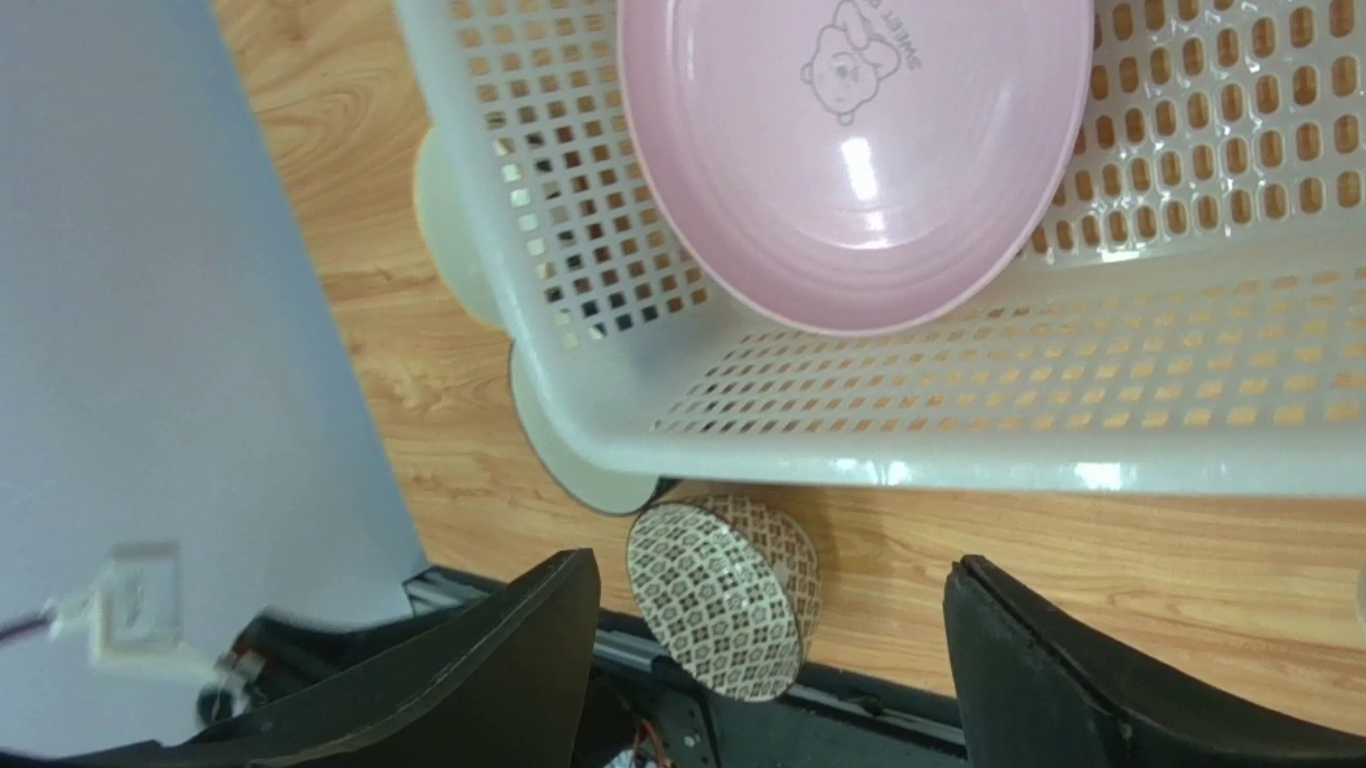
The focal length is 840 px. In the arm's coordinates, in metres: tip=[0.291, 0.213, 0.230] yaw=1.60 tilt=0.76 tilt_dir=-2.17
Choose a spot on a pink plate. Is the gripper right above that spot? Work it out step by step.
Pink plate: pixel (857, 125)
Spot straight below the gripper: (1098, 324)
Gap right in the image: about -0.115 m
Gap up in the image: about 0.052 m
Image right, in the arm's axes = (cos(yaw), sin(yaw)) = (cos(1.60), sin(1.60)) = (-0.029, 1.000)
Image up, in the arm's axes = (-sin(yaw), cos(yaw)) = (-1.000, -0.029)
Move = gap right * image right + gap up * image up = -0.115 * (-0.029, 1.000) + 0.052 * (-1.000, -0.029) = (-0.049, -0.117) m
New position = tip + move = (0.291, 0.213) + (-0.049, -0.117) = (0.242, 0.096) m
Length of the move = sqrt((-0.049)^2 + (-0.117)^2) = 0.127 m
Lined up (within 0.02 m)? 0.127 >= 0.02, so no
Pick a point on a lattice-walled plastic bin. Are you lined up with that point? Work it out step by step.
Lattice-walled plastic bin: pixel (1296, 310)
Spot straight below the gripper: (1098, 324)
Gap right in the image: about 0.054 m
Gap up in the image: about 0.013 m
Image right, in the arm's axes = (cos(yaw), sin(yaw)) = (cos(1.60), sin(1.60)) = (-0.029, 1.000)
Image up, in the arm's axes = (-sin(yaw), cos(yaw)) = (-1.000, -0.029)
Move = gap right * image right + gap up * image up = 0.054 * (-0.029, 1.000) + 0.013 * (-1.000, -0.029) = (-0.015, 0.054) m
New position = tip + move = (0.291, 0.213) + (-0.015, 0.054) = (0.276, 0.267) m
Length of the move = sqrt((-0.015)^2 + 0.054^2) = 0.056 m
Lined up (within 0.02 m)? 0.056 >= 0.02, so no
